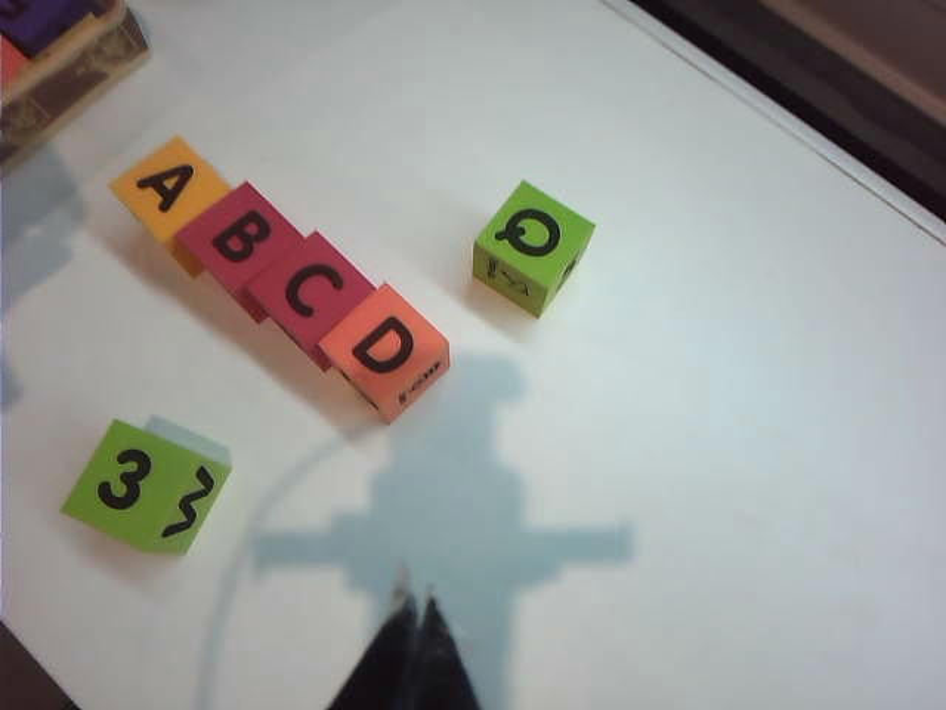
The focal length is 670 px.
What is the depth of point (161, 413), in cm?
39.5
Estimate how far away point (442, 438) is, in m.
0.397
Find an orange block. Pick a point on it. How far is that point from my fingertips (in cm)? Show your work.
Where the fingertips would meet: at (418, 614), depth: about 9.6 cm
Orange block: at (389, 351), depth: about 35.9 cm
Ahead = object depth - fingertip depth = 35.9 - 9.6 = 26.3 cm
Right of the fingertips: about -4.0 cm
Down from the fingertips: about -3.8 cm
Straight-line distance = sqrt(ahead^2 + right^2 + down^2) = sqrt(26.3^2 + (-4.0)^2 + (-3.8)^2) = 26.9 cm
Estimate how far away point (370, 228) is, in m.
0.436
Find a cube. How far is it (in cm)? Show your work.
Location: (529, 247)
Opposite edges: (500, 291), (559, 203)
Span in the image = sqrt((559 - 500)^2 + (291 - 203)^2) = 106 px
Actual span: about 6.4 cm
Depth = focal length * actual span / span in the image = 670 * 6.4 / 106 = 40.5 cm
